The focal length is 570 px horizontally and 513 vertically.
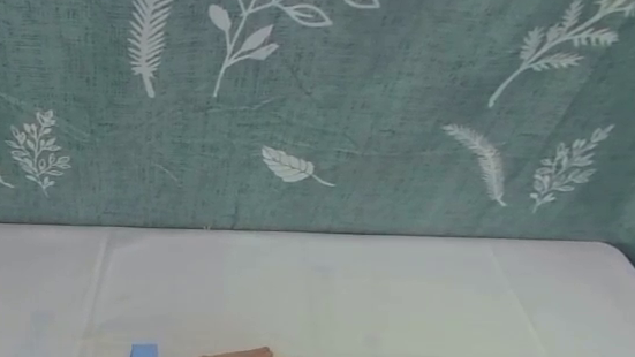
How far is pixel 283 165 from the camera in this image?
68.8 cm

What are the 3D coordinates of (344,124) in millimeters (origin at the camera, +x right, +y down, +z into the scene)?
(26, -67, 659)

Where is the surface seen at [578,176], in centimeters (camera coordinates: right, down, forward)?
(29.9, -0.5, 77.8)

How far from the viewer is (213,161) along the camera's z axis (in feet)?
2.185

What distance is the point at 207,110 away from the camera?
61.0cm

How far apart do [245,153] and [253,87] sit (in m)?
0.100

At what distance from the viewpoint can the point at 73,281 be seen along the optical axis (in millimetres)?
663

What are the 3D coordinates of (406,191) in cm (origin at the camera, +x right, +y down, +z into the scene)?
(10.3, 1.7, 75.3)

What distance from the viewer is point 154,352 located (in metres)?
0.606

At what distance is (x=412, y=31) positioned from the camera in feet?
1.924

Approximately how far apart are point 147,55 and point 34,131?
176mm

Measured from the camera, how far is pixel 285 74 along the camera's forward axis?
0.594 meters

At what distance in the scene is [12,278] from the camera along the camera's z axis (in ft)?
2.112

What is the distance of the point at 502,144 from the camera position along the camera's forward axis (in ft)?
2.343

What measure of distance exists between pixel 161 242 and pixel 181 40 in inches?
13.19
